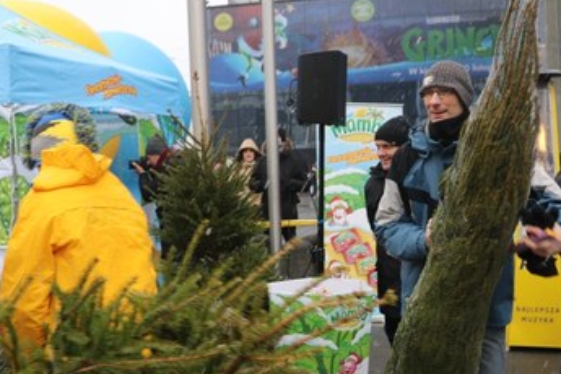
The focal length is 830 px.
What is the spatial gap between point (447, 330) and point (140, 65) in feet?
40.2

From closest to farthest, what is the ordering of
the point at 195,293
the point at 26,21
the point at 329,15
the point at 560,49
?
the point at 195,293 → the point at 26,21 → the point at 560,49 → the point at 329,15

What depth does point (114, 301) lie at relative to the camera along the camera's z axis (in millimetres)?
2202

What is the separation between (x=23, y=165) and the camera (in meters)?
8.19

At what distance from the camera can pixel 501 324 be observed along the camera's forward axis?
336 cm

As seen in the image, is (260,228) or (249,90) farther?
(249,90)

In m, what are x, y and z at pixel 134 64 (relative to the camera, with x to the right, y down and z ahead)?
(-2.47, -2.08, 14.44)

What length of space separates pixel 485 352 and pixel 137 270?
4.86 feet

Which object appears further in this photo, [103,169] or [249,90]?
[249,90]

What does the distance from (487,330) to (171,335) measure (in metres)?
1.58

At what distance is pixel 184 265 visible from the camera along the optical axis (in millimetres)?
2693

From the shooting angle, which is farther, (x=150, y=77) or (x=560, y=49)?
(x=560, y=49)

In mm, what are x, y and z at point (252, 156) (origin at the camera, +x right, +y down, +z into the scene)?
(-349, -385, 10769)

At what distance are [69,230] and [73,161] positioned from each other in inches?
13.5

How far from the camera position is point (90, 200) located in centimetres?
353

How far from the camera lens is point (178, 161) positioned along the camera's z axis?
4986 mm

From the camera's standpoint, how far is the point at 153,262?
3589 mm

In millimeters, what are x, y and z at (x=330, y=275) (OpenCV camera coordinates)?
(221, 389, 3623)

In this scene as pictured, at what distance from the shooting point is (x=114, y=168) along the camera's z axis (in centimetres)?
1016

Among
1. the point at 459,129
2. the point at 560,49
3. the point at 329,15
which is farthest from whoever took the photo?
the point at 329,15

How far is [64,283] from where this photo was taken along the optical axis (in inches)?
132

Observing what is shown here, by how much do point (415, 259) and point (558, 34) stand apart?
66.2 feet

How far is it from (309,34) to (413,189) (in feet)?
126
